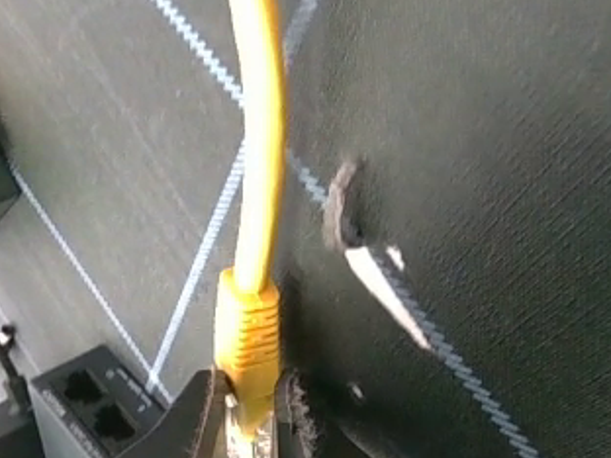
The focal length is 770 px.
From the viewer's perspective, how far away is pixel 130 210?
0.175 meters

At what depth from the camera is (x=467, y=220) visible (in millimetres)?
101

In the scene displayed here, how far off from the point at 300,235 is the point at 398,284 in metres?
0.022

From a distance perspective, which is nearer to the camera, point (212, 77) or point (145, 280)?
point (212, 77)

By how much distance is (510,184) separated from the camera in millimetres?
93

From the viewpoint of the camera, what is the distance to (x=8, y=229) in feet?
0.829

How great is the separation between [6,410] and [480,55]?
0.241m

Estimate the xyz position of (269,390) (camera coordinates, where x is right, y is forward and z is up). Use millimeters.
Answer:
(-7, 141, -30)

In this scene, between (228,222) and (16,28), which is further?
(16,28)

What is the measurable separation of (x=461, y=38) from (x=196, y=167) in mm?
68

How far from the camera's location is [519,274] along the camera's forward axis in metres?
0.097

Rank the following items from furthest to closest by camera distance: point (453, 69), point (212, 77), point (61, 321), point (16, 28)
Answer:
point (61, 321) → point (16, 28) → point (212, 77) → point (453, 69)

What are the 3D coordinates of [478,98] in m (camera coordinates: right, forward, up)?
(0.020, 0.093, 0.015)

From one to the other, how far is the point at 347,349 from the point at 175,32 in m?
0.062

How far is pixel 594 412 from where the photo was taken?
0.314ft

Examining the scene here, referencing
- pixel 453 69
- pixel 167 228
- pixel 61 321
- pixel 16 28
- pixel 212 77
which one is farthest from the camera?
pixel 61 321

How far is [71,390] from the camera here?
21.2 centimetres

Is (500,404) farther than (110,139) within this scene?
No

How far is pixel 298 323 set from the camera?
140 mm

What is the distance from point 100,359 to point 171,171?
0.085 metres

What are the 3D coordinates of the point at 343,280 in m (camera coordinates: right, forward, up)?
(0.006, 0.125, -0.009)

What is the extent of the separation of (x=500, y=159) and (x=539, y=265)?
0.54 inches

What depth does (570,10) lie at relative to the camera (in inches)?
3.17
